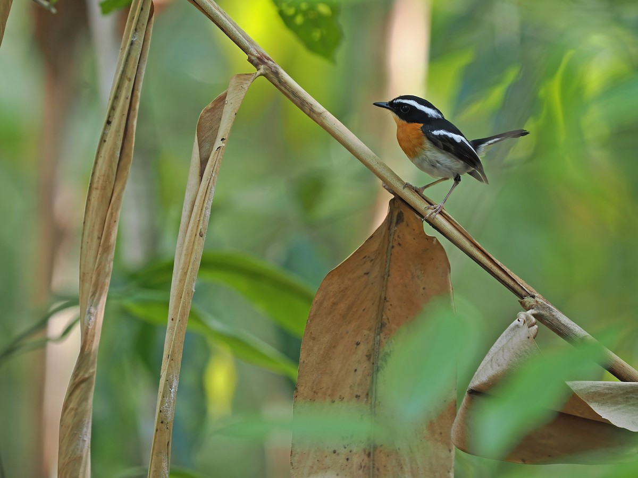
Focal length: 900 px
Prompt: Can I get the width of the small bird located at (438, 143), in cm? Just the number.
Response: 5.0

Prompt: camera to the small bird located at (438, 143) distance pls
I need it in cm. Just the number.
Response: 59.1

